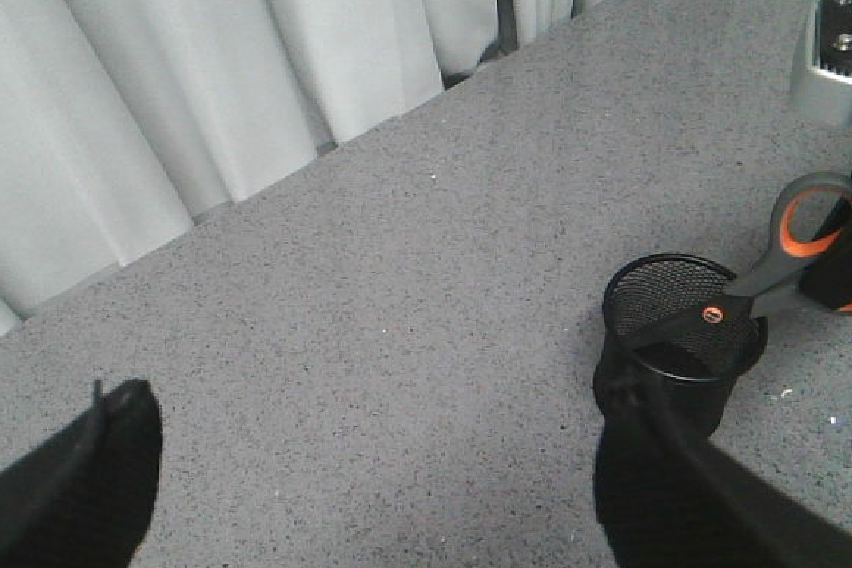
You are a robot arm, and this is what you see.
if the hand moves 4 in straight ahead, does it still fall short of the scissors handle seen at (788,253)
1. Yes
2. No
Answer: 1.
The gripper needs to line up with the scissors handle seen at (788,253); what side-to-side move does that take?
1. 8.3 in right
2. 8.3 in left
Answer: 1.
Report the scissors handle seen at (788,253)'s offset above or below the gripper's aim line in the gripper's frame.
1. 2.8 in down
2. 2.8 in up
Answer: 1.
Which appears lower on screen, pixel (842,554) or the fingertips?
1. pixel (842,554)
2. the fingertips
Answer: 1.
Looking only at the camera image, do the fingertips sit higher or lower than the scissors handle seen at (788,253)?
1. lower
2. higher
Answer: 1.
